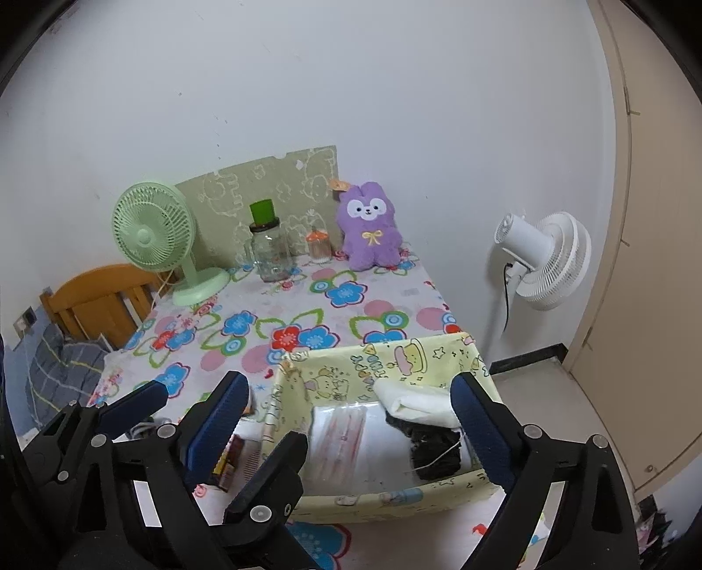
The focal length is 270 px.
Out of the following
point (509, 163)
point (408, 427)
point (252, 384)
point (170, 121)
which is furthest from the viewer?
point (509, 163)

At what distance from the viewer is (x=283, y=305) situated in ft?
1.720

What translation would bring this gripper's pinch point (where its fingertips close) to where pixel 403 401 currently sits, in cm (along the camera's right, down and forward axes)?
(4.7, 5.2, 9.4)

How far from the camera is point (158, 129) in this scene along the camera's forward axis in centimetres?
48.6

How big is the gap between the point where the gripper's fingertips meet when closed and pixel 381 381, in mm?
150

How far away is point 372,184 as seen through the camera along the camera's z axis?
2.043ft

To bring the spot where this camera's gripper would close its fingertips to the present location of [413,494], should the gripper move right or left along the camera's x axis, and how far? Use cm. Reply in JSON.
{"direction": "right", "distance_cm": 4.0}

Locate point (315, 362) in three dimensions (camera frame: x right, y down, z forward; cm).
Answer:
(-3.3, 6.2, 26.4)

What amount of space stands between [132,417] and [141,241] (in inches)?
19.23

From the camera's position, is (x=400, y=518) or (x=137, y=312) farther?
(x=137, y=312)

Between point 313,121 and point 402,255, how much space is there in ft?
1.317

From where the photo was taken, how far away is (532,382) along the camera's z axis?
1.046 metres

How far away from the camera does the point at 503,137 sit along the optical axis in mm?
566

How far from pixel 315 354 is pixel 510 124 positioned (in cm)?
79.0

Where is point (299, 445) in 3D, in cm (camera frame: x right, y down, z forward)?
(-2.0, 5.9, 9.8)

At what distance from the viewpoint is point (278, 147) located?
1.882 feet

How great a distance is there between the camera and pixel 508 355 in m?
1.073

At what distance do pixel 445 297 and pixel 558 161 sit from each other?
0.626m

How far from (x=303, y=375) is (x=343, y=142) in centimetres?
55.9

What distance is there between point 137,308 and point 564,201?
5.061 ft

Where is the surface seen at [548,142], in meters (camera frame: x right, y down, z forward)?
(0.619, -0.492, 0.557)

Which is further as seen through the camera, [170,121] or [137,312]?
[137,312]

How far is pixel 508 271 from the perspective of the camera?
0.630 m

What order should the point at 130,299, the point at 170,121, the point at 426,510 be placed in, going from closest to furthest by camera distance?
the point at 426,510, the point at 170,121, the point at 130,299

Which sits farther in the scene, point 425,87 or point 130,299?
point 130,299

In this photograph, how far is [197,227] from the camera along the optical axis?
661 mm

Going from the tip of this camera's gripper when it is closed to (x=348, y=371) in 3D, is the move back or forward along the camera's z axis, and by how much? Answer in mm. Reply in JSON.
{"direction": "forward", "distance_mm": 141}
